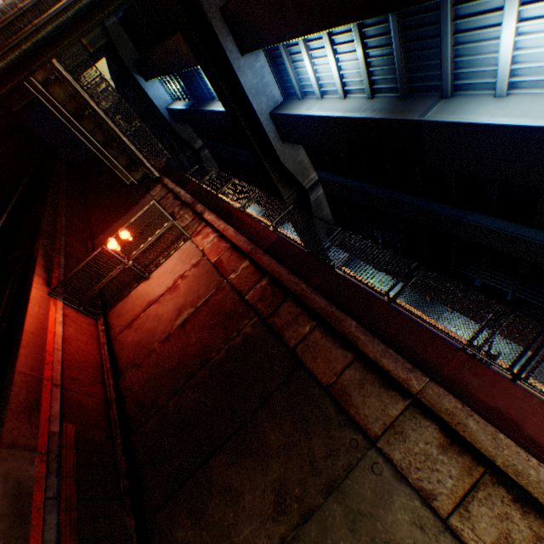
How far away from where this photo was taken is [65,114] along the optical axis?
1688 cm

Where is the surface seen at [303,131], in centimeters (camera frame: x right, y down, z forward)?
(184, -833, 1611)

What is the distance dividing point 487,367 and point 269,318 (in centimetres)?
457

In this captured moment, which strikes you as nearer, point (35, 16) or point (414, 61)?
point (414, 61)

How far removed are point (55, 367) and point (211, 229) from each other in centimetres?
675

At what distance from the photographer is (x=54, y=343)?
7938mm

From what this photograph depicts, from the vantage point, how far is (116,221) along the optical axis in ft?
57.3

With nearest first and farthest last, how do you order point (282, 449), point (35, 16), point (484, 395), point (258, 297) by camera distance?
point (484, 395), point (282, 449), point (258, 297), point (35, 16)

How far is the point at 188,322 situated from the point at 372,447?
6093 mm

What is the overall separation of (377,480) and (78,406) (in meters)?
7.11

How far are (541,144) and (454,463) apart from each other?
891cm

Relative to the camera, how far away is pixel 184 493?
18.4ft

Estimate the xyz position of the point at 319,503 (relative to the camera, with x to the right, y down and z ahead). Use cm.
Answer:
(79, 386, 453)

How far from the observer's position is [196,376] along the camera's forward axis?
723 cm

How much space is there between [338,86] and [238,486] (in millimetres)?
15944

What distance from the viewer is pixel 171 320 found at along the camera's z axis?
9094mm

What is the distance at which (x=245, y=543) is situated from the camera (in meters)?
4.66

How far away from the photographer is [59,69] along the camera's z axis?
44.3 ft

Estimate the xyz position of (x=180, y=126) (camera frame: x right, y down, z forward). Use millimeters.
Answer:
(-12776, -20382, 38031)

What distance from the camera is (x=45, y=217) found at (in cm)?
1507

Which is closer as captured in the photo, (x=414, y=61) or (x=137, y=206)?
(x=414, y=61)

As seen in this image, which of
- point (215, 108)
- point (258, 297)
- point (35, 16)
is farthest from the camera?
point (215, 108)

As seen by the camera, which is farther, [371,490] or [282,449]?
[282,449]
